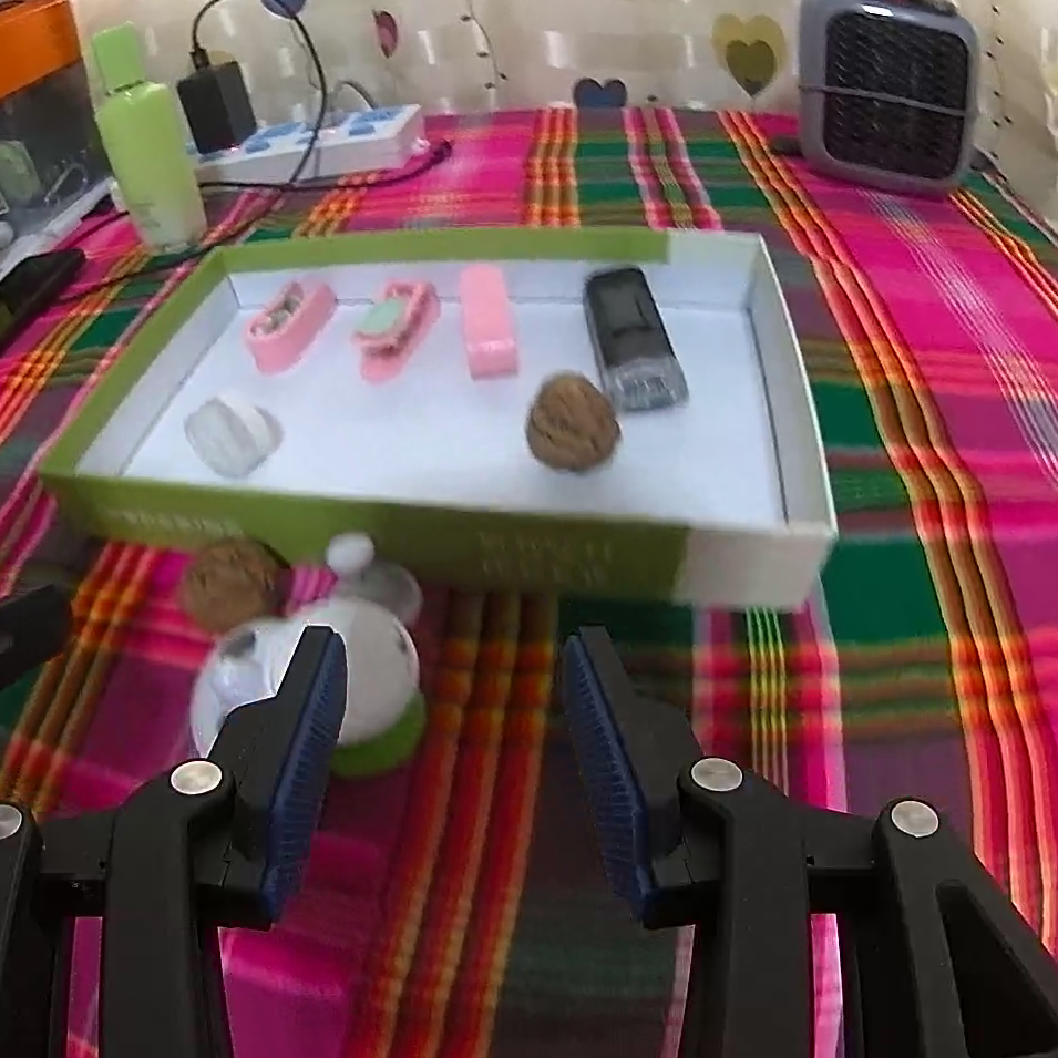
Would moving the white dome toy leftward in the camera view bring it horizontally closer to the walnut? No.
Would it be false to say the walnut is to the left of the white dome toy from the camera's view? Yes.
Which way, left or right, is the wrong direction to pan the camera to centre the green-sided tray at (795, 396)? Left.
